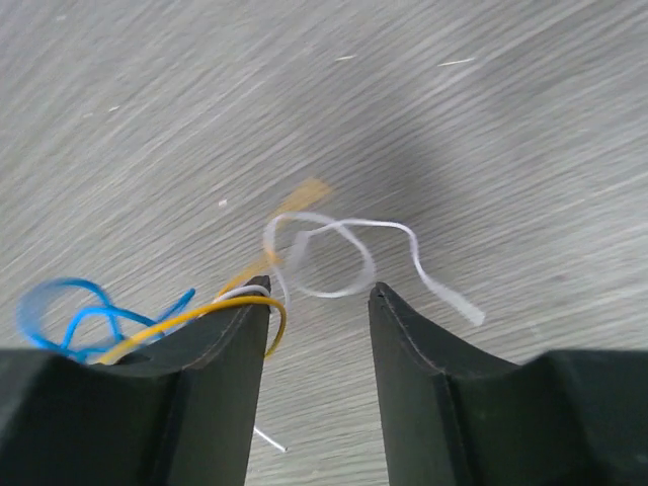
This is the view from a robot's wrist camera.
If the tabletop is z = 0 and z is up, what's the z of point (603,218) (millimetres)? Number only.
0
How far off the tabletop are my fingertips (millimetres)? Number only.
42
